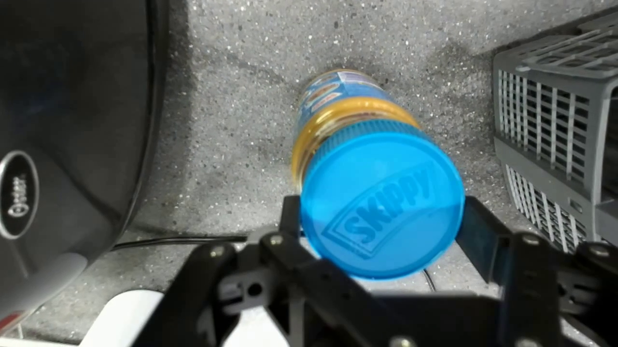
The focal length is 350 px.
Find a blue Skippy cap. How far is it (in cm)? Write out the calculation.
Position in the image: (383, 196)
Opposite edges: (321, 145), (437, 257)
Size in pixels = sqrt((437 - 321)^2 + (257 - 145)^2) = 161 px
Actual size ≈ 7.3 cm
Distance = focal length * actual size / size in pixels = 350 * 7.3 / 161 = 15.9 cm
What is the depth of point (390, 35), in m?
0.26
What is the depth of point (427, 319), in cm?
8.7
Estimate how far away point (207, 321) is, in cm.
8.7
